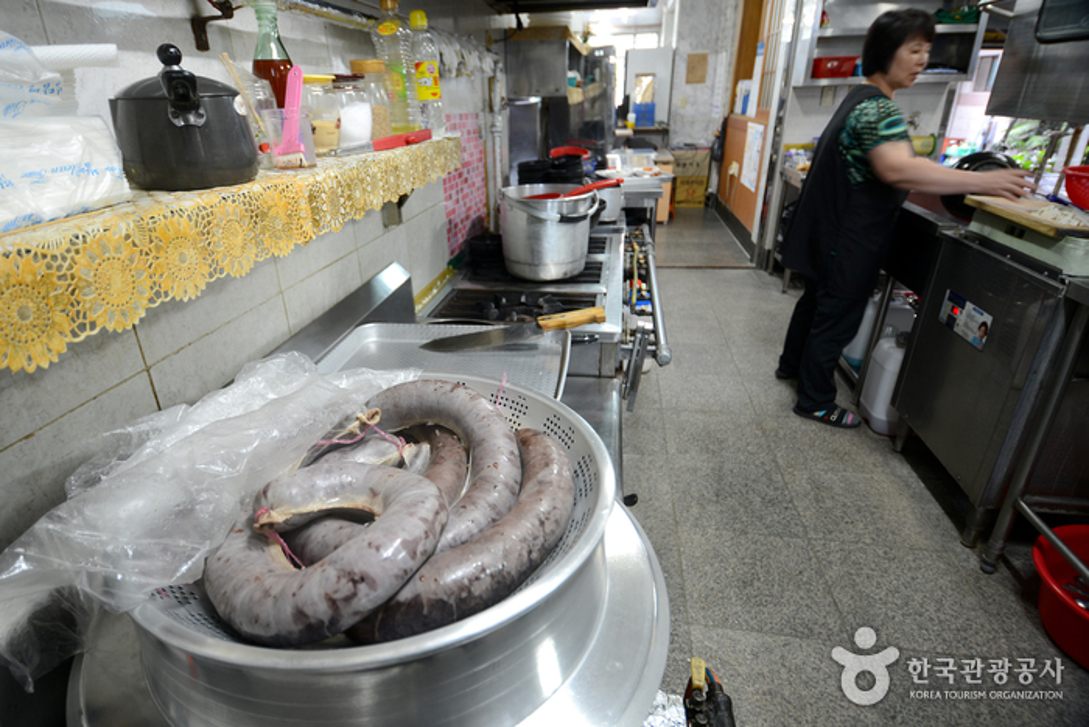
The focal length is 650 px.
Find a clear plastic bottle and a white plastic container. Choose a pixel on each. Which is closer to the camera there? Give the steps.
Clear plastic bottle: at (427, 73), depth ≈ 124.6 cm
White plastic container: at (882, 386), depth ≈ 201.8 cm
Comparison: 124.6 < 201.8
Closer: clear plastic bottle
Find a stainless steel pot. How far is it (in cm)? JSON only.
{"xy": [546, 231], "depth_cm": 162.7}
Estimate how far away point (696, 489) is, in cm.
181.1
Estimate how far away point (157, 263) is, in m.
0.676
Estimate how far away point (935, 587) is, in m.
1.466
